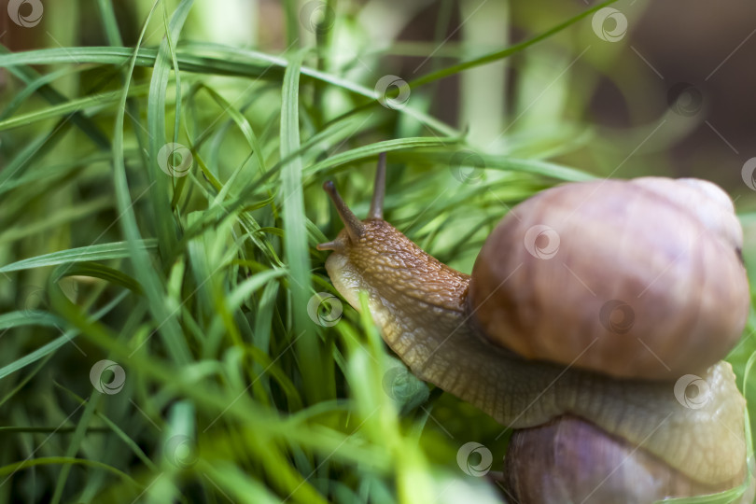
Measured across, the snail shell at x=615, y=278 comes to 38 millimetres.
